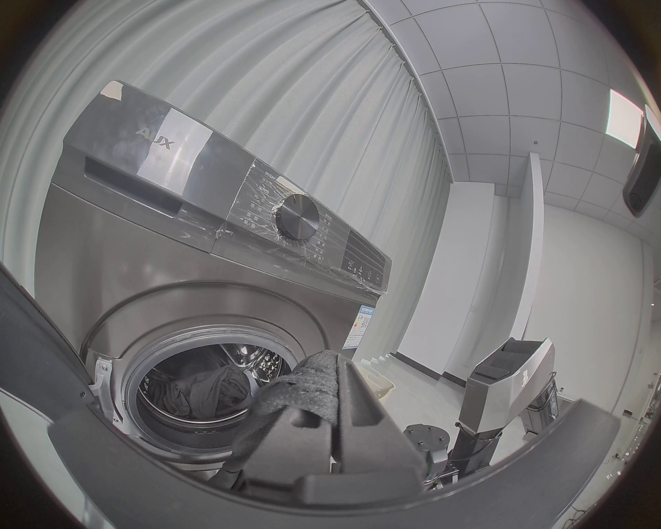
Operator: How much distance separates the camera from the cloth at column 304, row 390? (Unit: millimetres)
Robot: ~60 millimetres
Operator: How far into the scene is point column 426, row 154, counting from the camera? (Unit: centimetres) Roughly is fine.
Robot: ~168 centimetres
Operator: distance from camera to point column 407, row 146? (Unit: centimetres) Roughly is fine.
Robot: ~138 centimetres
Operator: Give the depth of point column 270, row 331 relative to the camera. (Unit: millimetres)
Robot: ~264 millimetres
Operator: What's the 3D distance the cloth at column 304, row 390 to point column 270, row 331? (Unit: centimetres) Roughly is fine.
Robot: ~23 centimetres
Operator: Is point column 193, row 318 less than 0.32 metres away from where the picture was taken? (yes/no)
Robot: Yes
